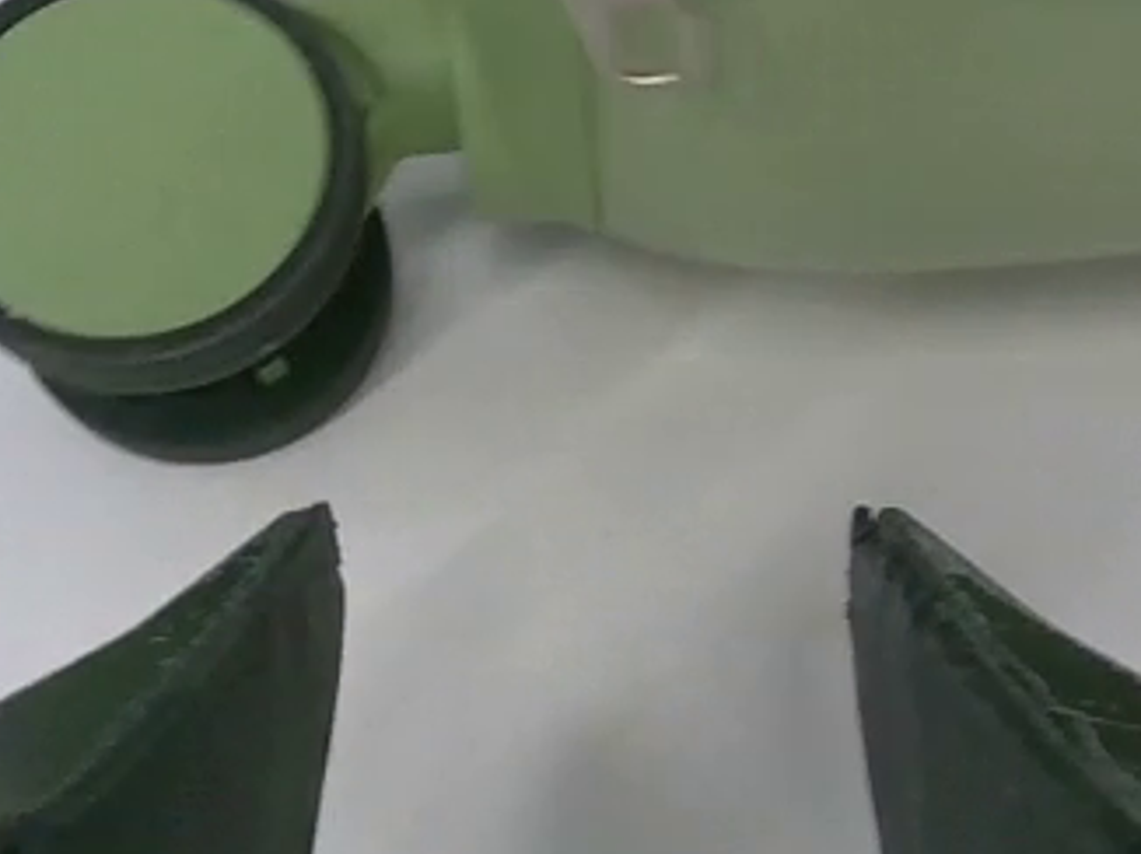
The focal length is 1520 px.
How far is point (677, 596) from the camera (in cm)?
20.5
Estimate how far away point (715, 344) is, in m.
0.226
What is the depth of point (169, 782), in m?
0.094
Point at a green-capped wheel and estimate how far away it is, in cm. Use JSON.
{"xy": [138, 148], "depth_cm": 18.2}
